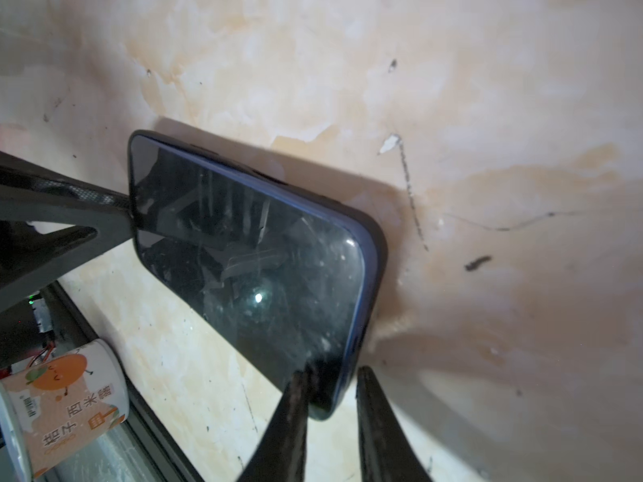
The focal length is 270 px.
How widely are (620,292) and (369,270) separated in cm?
5.7

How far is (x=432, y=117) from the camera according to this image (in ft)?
0.243

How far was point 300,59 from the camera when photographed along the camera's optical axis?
9.4cm

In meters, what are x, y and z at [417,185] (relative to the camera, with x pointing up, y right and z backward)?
(0.016, 0.029, -0.080)

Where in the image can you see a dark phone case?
(375, 250)

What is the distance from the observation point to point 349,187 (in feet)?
0.304

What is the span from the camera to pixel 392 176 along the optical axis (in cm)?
8.4

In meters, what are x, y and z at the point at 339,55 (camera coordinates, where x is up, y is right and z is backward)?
(0.057, 0.006, -0.085)

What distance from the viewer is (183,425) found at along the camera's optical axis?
0.198m

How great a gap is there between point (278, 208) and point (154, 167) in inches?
3.18

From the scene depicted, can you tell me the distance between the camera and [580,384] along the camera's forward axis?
0.221 ft

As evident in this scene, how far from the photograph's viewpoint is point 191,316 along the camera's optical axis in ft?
0.547

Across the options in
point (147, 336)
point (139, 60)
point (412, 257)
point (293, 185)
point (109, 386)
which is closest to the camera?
point (412, 257)

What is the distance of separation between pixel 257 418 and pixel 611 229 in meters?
0.160

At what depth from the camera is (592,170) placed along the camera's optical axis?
5.8cm

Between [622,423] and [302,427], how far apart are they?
0.260ft

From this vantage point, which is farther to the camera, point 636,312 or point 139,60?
point 139,60

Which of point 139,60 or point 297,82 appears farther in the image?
point 139,60
